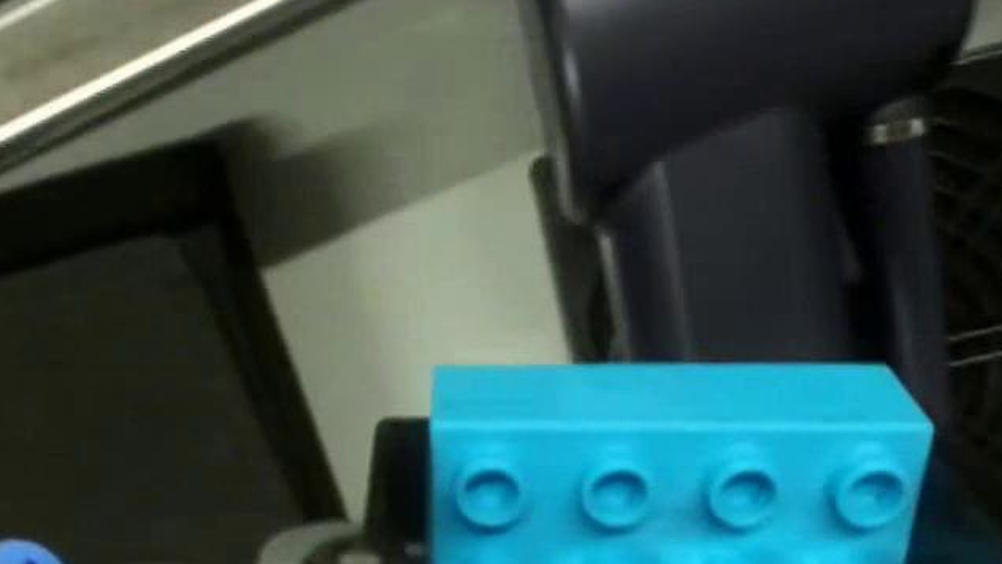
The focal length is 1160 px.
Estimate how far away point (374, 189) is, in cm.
26.9
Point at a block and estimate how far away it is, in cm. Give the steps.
Location: (669, 496)
Edges: (430, 497), (917, 497)
Apparent span = 917 - 430 = 487 px
Actual span ≈ 6.2 cm
Distance from the camera = focal length * actual span / apparent span = 1160 * 6.2 / 487 = 14.8 cm
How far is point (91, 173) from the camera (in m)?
0.24
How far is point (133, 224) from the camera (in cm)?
23.8
